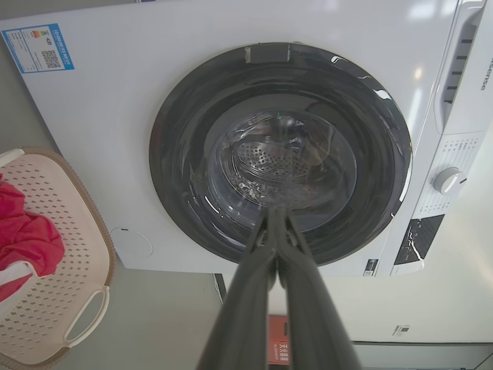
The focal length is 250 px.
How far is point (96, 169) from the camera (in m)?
0.532
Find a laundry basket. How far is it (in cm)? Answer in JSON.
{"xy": [27, 343], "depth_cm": 37.2}
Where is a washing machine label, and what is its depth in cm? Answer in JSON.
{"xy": [36, 45], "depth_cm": 40.4}
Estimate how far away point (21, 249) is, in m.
0.380
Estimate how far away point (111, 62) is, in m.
0.413
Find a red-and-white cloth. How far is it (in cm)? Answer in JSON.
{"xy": [6, 244], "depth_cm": 37.0}
